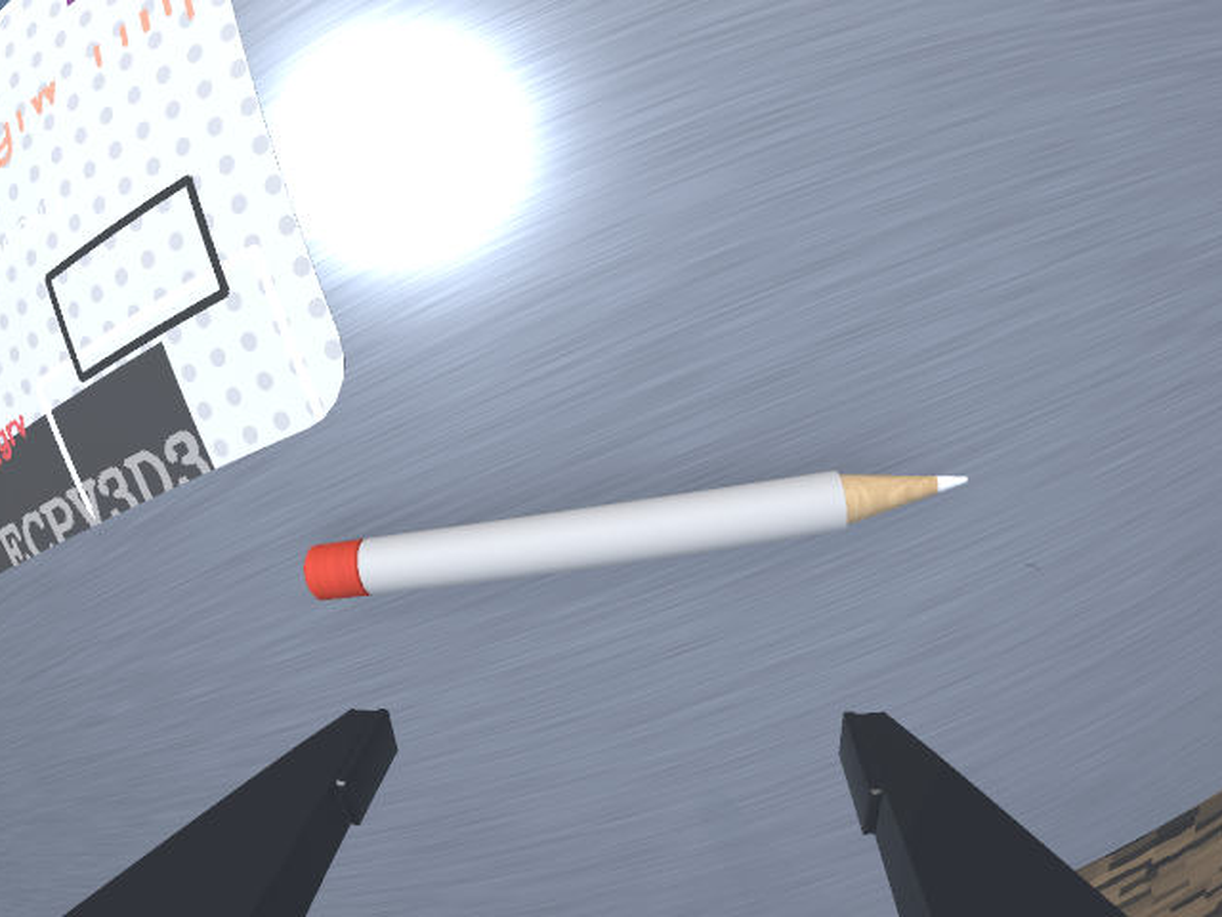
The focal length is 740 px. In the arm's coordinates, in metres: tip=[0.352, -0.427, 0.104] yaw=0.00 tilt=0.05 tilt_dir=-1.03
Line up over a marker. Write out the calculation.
Marker: at (610, 533)
Spot straight below the gripper: (625, 563)
Offset right in the picture ≈ -0.003 m
Offset up in the picture ≈ 0.007 m
Picture right, in the arm's axes = (cos(yaw), sin(yaw)) = (cos(0.00), sin(0.00)) = (1.000, 0.000)
Picture up, in the arm's axes = (-sin(yaw), cos(yaw)) = (0.000, 1.000)
Move = offset right × picture right + offset up × picture up = -0.003 × (1.000, 0.000) + 0.007 × (0.000, 1.000) = (-0.003, 0.007) m
Target = tip + move = (0.352, -0.427) + (-0.003, 0.007) = (0.349, -0.420) m
Distance to move = √((-0.003)² + 0.007²) = 0.008 m
Lined up before the move (within 0.02 m)? 0.008 < 0.02, so yes
